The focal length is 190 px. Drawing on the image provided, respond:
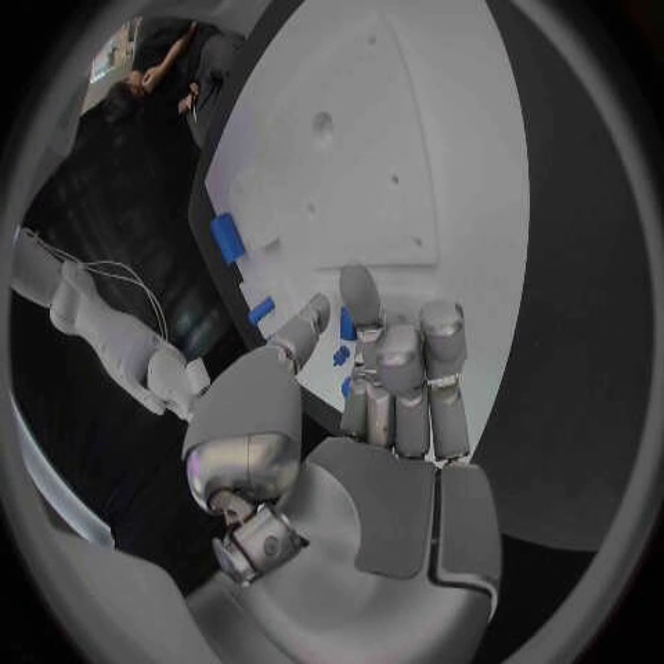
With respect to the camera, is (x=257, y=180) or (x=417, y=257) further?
(x=257, y=180)

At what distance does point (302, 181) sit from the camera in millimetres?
127

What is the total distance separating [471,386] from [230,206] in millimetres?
331

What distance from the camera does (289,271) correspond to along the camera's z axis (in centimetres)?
20.8

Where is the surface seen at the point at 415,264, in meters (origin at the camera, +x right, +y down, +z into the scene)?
(0.051, -0.035, 0.112)

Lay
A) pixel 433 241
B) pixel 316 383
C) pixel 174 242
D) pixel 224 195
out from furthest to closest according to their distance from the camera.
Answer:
pixel 174 242 > pixel 316 383 > pixel 224 195 > pixel 433 241

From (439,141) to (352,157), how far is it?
5.0cm

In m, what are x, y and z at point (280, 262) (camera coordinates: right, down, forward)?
(-0.065, -0.067, 0.212)

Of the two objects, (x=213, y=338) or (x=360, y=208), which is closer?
(x=360, y=208)

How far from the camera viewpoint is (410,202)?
8.8cm

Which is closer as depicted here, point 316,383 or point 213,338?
point 316,383

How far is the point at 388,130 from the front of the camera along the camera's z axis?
74 millimetres

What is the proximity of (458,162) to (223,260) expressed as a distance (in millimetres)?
443

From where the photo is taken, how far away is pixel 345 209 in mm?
117

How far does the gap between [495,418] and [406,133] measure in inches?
7.14

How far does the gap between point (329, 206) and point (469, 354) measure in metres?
0.131

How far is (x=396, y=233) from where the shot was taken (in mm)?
103

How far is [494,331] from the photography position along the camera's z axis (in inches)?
3.69

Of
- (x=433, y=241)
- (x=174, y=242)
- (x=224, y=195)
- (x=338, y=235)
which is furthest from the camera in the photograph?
(x=174, y=242)

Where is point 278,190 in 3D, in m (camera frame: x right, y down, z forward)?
(-0.052, -0.106, 0.152)

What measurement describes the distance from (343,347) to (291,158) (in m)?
0.156

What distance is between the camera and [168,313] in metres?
0.708

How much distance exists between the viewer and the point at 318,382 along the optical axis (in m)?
0.321
